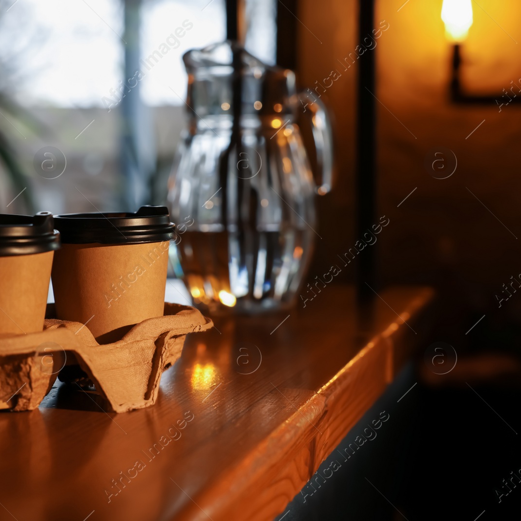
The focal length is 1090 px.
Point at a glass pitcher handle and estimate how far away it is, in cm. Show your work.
Pixel: (320, 140)
Edges: (313, 96), (328, 192)
Span in pixels = √((328 - 313)² + (192 - 96)²) = 97 px
Actual span ≈ 9.9 cm
Distance from the camera = focal length · actual span / span in pixels = 1090 · 9.9 / 97 = 111.2 cm
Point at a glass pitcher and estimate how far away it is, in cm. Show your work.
Pixel: (246, 182)
Edges: (243, 311), (246, 53)
Span in pixels = √((246 - 243)² + (311 - 53)²) = 258 px
Actual span ≈ 25.1 cm
Distance from the camera = focal length · actual span / span in pixels = 1090 · 25.1 / 258 = 106.0 cm
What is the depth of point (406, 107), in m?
1.41
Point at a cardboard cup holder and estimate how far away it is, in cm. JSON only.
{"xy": [36, 363], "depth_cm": 64.2}
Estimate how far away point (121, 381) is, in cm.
67.3
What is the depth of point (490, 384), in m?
1.39
